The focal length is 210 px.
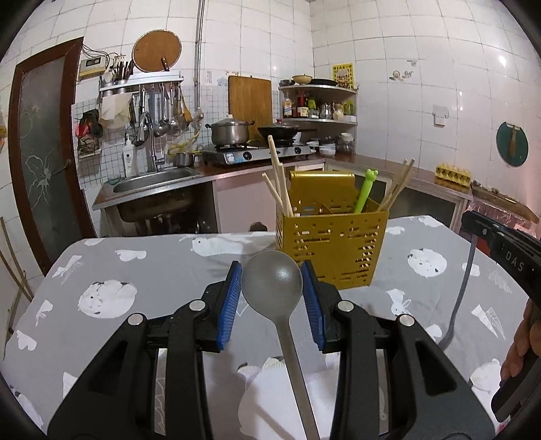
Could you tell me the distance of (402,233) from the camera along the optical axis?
442 millimetres

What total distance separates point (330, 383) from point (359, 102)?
2.13 m

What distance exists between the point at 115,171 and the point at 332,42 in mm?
2368

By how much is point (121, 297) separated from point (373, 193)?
56.83 inches

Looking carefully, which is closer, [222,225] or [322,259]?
[322,259]

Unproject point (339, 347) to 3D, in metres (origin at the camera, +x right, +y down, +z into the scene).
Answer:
(0.025, 0.047, 0.061)

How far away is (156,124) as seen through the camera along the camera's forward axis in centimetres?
113.8

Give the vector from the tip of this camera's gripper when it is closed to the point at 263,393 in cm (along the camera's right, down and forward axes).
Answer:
(-0.7, 14.6, 2.5)

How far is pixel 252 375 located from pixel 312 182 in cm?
27.1

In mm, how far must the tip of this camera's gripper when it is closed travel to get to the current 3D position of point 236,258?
255

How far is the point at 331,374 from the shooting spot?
6.74 inches

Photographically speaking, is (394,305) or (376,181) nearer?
(394,305)

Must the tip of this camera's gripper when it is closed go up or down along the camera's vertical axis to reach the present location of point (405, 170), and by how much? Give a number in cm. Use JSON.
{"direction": "up", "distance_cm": 9.1}

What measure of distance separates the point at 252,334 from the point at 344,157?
1654 mm

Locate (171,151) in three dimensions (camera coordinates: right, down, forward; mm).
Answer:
(-681, -444, 1288)

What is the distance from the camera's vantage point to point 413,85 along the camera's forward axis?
1198mm

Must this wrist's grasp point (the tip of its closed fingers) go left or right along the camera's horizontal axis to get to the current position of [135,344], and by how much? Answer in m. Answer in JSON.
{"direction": "left", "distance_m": 0.044}

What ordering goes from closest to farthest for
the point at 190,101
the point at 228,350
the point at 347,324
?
the point at 347,324
the point at 228,350
the point at 190,101

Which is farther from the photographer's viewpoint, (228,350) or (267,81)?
(267,81)

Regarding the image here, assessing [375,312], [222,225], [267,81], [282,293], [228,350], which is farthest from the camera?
[267,81]

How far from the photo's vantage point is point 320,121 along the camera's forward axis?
172.0 cm

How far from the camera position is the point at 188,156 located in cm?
130.7

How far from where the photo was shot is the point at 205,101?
54.00 inches

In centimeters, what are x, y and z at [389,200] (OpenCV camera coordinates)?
(16.2, -2.0, 25.2)

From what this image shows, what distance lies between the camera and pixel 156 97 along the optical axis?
109.7 cm

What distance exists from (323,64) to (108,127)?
2123mm

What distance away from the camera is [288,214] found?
9.66 inches
